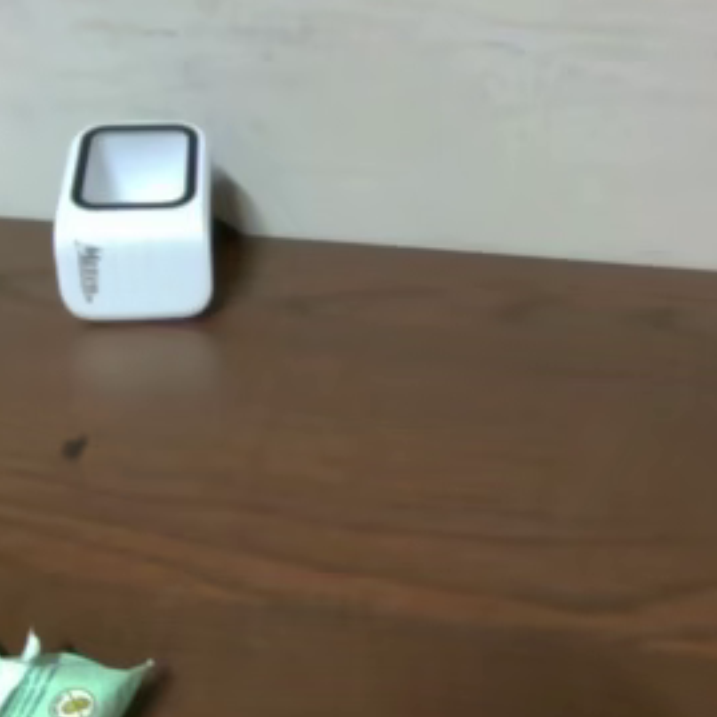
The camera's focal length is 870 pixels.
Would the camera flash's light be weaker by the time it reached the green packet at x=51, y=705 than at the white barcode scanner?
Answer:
no
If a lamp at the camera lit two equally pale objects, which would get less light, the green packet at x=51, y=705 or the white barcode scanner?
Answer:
the white barcode scanner
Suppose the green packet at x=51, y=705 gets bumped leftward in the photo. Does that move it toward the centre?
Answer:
no
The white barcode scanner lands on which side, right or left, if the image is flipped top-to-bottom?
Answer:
left
